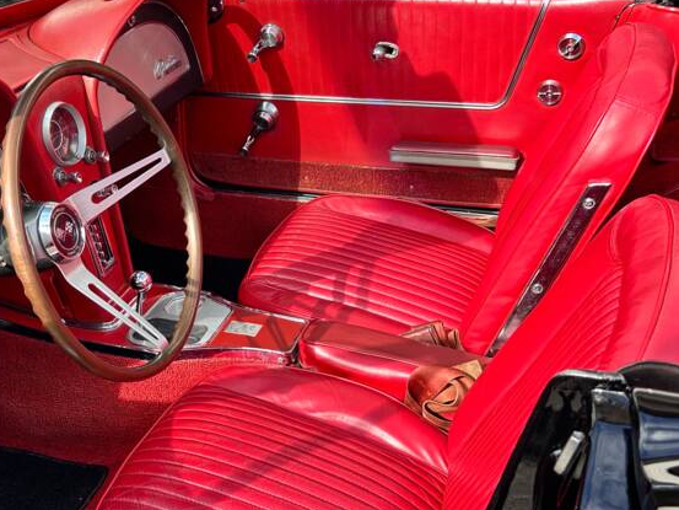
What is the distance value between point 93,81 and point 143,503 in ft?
3.40

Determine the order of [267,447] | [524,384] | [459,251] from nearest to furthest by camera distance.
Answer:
[524,384]
[267,447]
[459,251]

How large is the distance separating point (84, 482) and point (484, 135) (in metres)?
1.52

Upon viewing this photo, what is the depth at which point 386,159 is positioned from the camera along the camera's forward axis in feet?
9.56

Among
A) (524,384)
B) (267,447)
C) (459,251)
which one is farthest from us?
(459,251)

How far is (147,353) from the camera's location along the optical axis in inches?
86.9

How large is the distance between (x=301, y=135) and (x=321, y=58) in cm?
25

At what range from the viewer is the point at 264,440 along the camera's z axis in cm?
172

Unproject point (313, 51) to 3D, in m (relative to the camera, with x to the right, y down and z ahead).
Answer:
(-0.08, -0.62, 2.84)

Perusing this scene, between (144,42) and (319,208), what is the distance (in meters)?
0.68

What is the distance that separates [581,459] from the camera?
850 millimetres

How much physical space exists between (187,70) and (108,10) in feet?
1.75

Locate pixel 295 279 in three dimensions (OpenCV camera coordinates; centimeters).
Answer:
(-12, 7, 244)

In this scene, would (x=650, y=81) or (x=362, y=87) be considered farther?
(x=362, y=87)

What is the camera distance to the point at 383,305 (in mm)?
2354

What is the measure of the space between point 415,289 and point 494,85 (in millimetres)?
719

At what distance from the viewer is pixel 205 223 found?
3.04 metres

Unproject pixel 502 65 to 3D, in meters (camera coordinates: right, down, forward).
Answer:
(0.46, -0.54, 2.72)

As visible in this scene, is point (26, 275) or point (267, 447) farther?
point (267, 447)

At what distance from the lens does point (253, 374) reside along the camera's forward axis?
77.0 inches

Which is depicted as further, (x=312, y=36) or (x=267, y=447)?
(x=312, y=36)

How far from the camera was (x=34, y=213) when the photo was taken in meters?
1.57

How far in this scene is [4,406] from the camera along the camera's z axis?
88.3 inches
